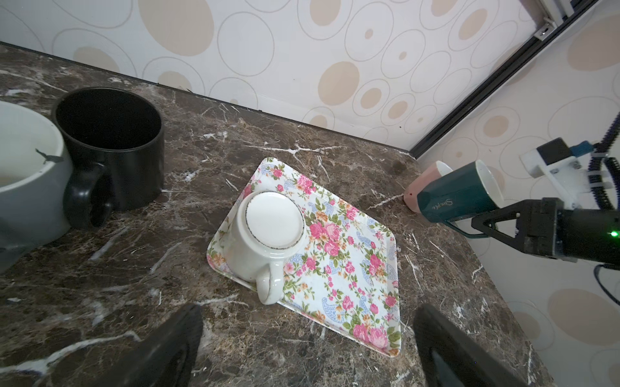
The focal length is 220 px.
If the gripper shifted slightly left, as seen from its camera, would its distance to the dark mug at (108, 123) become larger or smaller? Smaller.
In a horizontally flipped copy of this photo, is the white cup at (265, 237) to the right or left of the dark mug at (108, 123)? Left.
